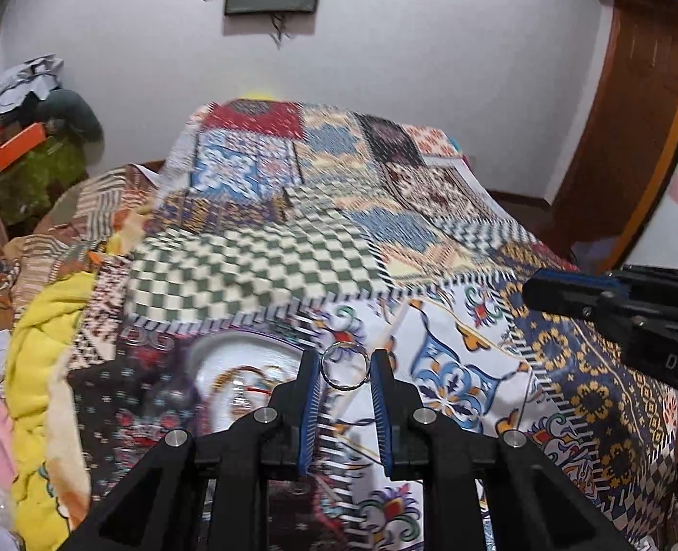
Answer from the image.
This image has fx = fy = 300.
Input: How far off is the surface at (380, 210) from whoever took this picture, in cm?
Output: 42.6 centimetres
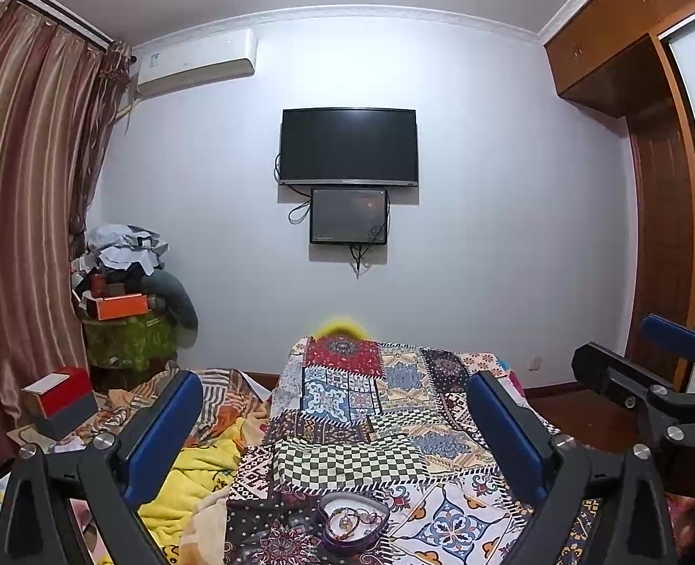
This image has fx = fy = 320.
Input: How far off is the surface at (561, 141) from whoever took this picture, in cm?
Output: 158.7 centimetres
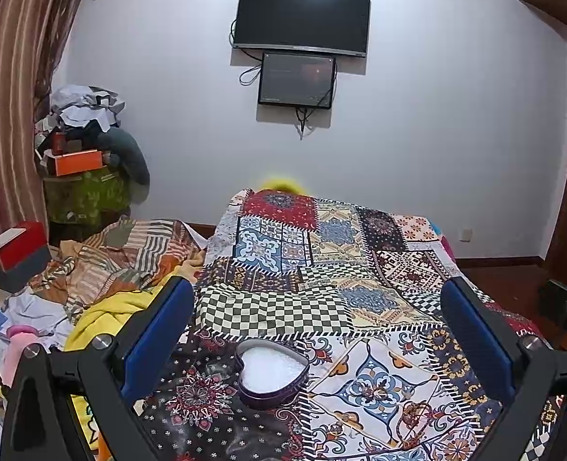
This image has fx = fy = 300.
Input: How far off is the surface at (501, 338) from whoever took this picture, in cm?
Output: 6.7 centimetres
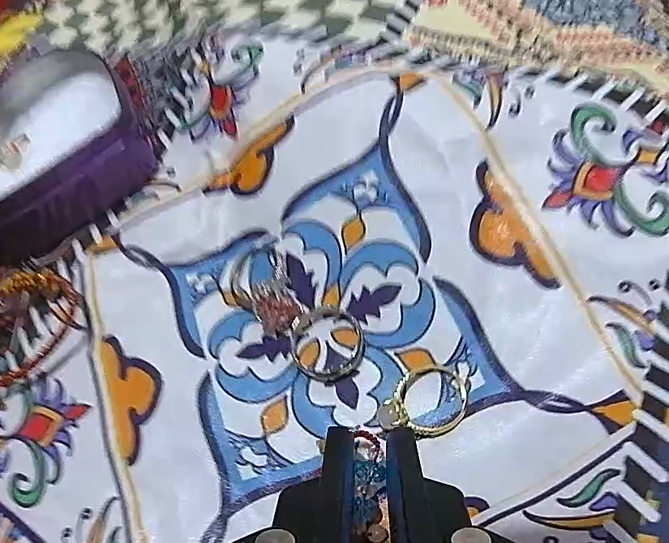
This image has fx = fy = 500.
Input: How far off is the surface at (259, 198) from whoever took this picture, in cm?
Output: 16.8 centimetres
